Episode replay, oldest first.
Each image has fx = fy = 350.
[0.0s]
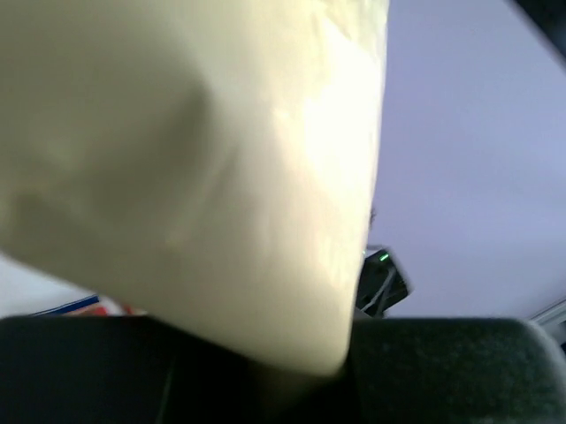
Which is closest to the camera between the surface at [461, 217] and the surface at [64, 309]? The surface at [64, 309].
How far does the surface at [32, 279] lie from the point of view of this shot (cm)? 49.8 cm.
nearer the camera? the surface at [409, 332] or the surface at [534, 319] The surface at [409, 332].
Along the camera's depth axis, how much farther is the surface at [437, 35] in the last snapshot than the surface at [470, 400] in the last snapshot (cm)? 66.8 cm.
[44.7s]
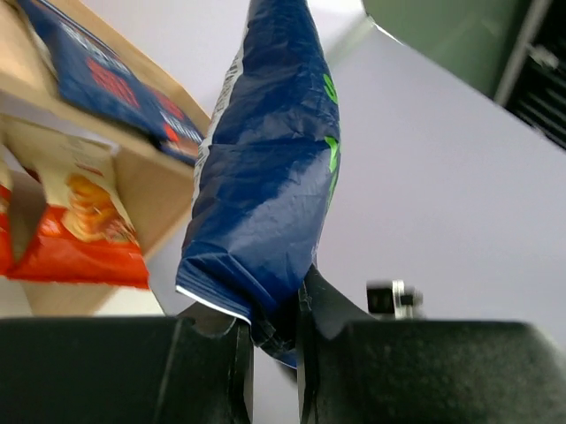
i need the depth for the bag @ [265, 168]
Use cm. 9.5 cm.
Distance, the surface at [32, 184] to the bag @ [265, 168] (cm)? 46.1 cm.
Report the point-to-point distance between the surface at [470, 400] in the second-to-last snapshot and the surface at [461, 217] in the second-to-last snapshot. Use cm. 84.5 cm.
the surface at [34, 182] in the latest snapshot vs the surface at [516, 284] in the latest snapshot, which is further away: The surface at [516, 284] in the latest snapshot.
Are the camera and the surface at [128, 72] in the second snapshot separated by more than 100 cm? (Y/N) N.
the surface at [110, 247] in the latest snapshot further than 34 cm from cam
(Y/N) Y.
